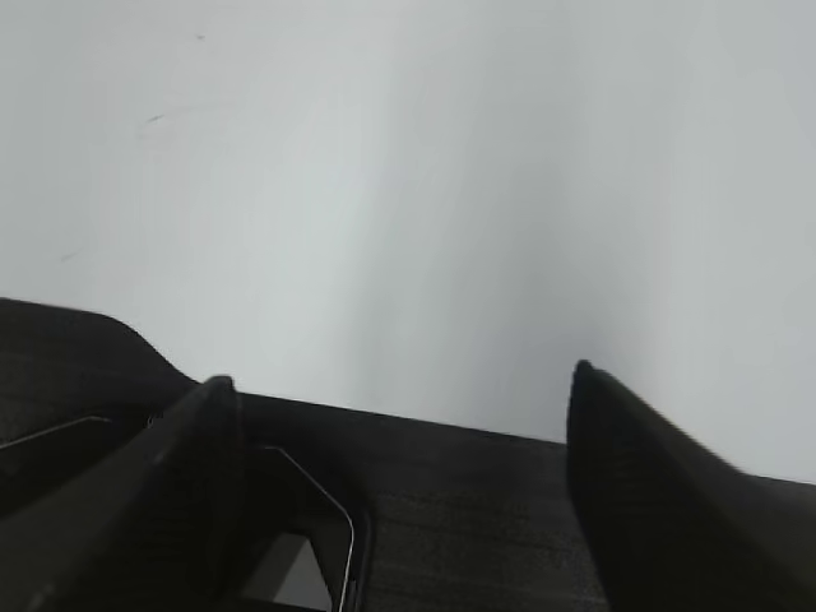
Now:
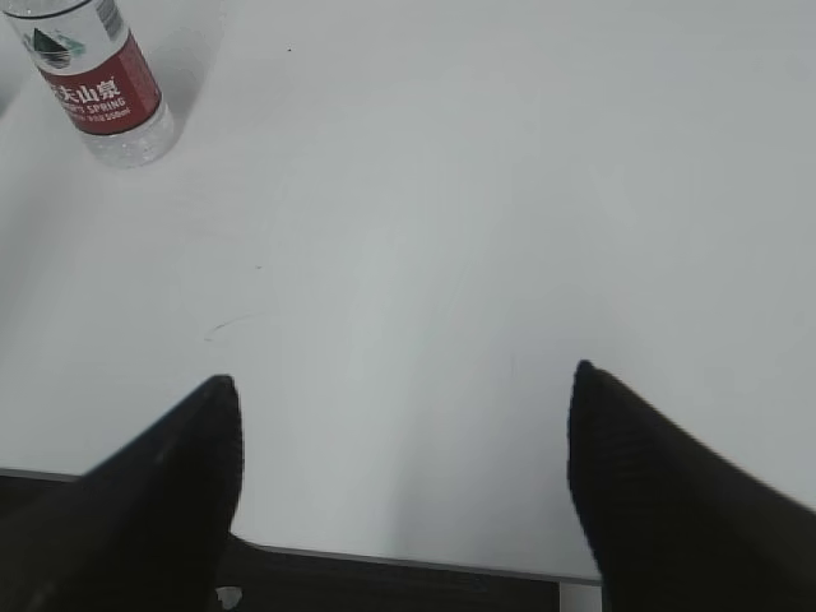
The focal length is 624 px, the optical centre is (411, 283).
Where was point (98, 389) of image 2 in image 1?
[11, 182]
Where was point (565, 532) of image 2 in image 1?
[558, 391]
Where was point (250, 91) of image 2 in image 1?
out of view
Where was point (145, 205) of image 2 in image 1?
out of view
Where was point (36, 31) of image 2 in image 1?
out of view
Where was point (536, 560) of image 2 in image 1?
[522, 417]
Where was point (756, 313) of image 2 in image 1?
out of view
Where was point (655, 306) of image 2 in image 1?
[711, 131]
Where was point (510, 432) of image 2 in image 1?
[512, 277]
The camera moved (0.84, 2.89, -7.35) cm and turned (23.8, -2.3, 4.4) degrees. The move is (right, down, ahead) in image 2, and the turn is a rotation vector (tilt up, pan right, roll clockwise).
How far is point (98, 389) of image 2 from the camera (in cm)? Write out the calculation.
Same point in image 1: (11, 182)
Lens distortion: small
Corrected for the turn = (11, 182) rotated by (-23.8, 2.3, -4.4) degrees = (38, 476)
Parallax in y = 476 - 389 = 87 px
Pixels from centre = 476 - 283 = 193 px
Depth = (focal length * move down - pixels from centre * move ahead) / parallax = (624 * 2.89 - 193 * (-7.35)) / 87 = (1803.36 - (-1418.55)) / 87 = 3221.91 / 87 = 37.0 cm
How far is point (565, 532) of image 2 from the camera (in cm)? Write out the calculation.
Same point in image 1: (558, 391)
Lens distortion: small
Corrected for the turn = (558, 391) rotated by (-23.8, 2.3, -4.4) degrees = (635, 685)
Parallax in y = 685 - 532 = 153 px
Pixels from centre = 685 - 283 = 402 px
Depth = (focal length * move down - pixels from centre * move ahead) / parallax = (624 * 2.89 - 402 * (-7.35)) / 153 = (1803.36 - (-2954.7)) / 153 = 4758.06 / 153 = 31.1 cm
